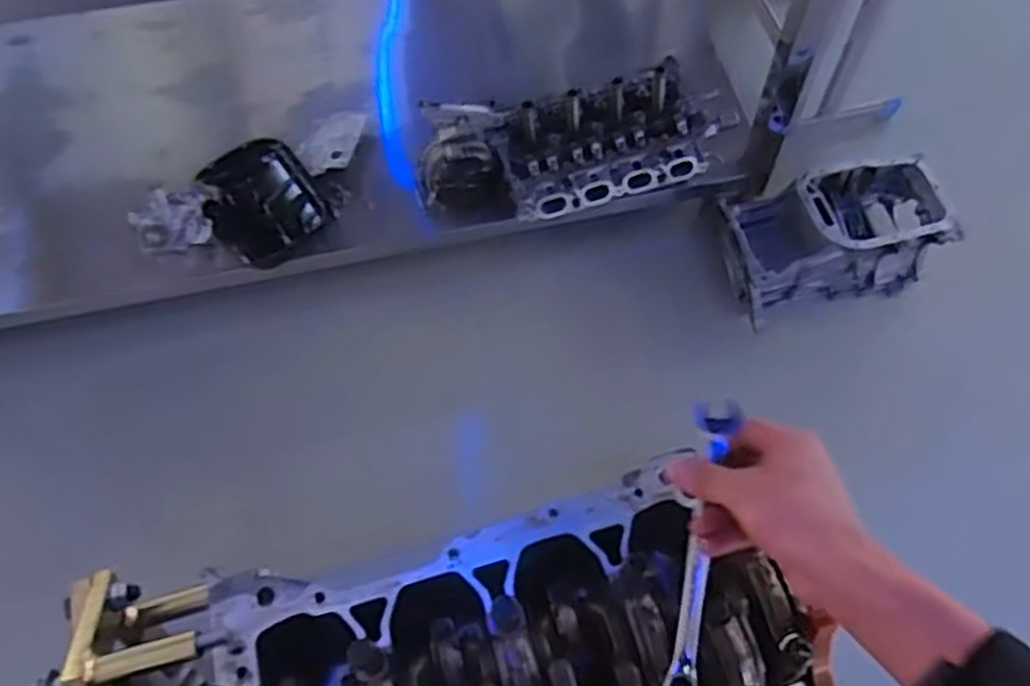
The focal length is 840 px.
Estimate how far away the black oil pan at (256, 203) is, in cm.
160.3
